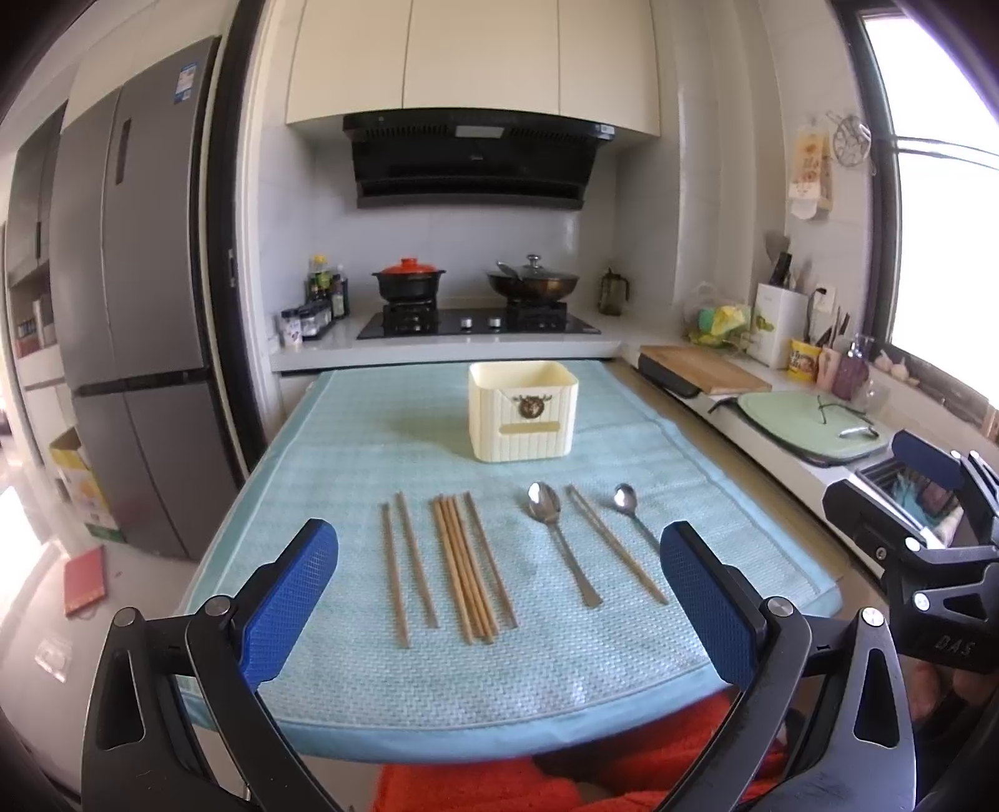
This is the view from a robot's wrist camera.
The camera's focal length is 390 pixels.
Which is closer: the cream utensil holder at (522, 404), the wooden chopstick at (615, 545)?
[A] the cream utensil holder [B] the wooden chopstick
[B] the wooden chopstick
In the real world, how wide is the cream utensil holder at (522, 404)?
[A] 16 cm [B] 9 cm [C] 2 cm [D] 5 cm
[A] 16 cm
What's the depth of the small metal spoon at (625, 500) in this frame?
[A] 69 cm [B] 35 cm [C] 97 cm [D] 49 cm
[D] 49 cm
